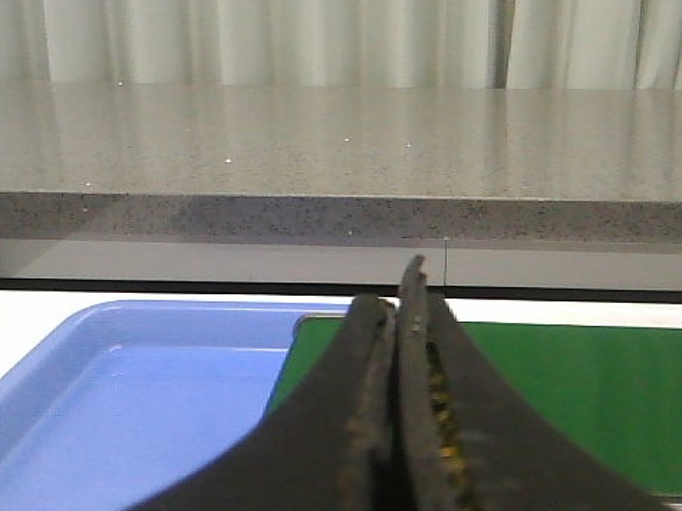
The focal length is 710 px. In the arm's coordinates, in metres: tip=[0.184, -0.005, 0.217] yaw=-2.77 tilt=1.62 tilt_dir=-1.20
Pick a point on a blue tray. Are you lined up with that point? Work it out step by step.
Blue tray: at (98, 412)
Going straight down, the gripper lands: below the picture
Error right in the picture ≈ -0.181 m
Error up in the picture ≈ 0.282 m
Picture right, in the arm's axes = (cos(yaw), sin(yaw)) = (cos(-2.77), sin(-2.77)) = (-0.932, -0.363)
Picture up, in the arm's axes = (-sin(yaw), cos(yaw)) = (0.363, -0.932)
Move = error right × picture right + error up × picture up = -0.181 × (-0.932, -0.363) + 0.282 × (0.363, -0.932) = (0.271, -0.197) m
Target = tip + move = (0.184, -0.005) + (0.271, -0.197) = (0.455, -0.202) m
Length of the move = √(0.271² + (-0.197)²) = 0.335 m
Lined up (within 0.02 m)? 0.335 ≥ 0.02, so no
